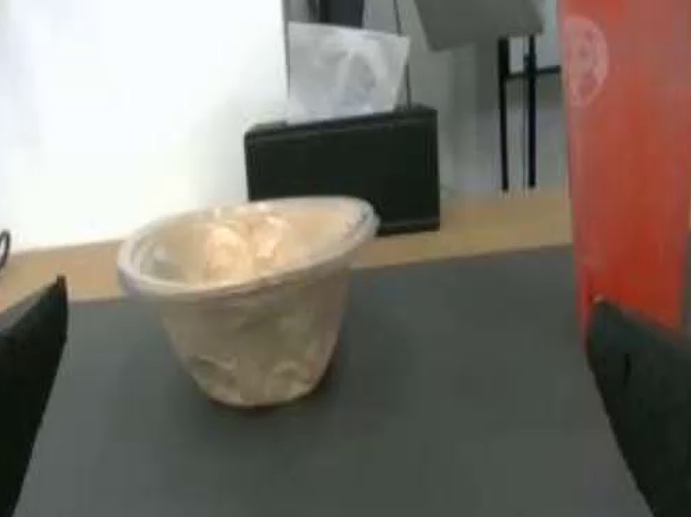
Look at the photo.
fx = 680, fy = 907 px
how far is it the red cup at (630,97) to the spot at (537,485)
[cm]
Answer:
17.4 cm.
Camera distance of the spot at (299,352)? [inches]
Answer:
14.0 in.
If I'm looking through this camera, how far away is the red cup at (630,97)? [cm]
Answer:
37.8 cm.
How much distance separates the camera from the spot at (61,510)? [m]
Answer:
0.300 m.
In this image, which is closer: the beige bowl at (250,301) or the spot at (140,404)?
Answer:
The beige bowl at (250,301).
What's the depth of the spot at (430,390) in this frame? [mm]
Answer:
381 mm.
